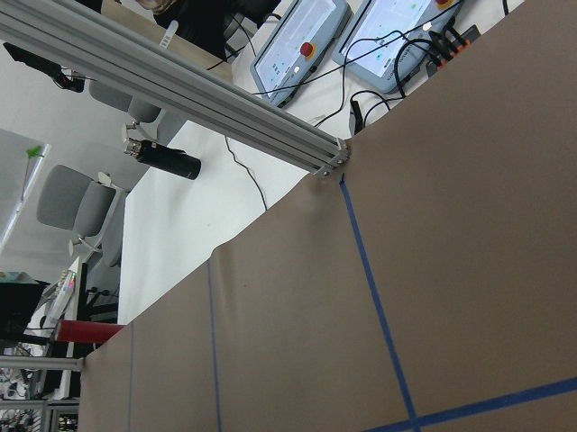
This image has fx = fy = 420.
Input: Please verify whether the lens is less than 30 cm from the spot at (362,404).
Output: nope
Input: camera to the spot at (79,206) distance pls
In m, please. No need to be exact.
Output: It's about 2.89 m away.
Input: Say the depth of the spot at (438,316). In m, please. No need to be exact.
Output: It's about 0.48 m away.
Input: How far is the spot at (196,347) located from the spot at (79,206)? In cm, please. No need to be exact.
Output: Just about 241 cm.
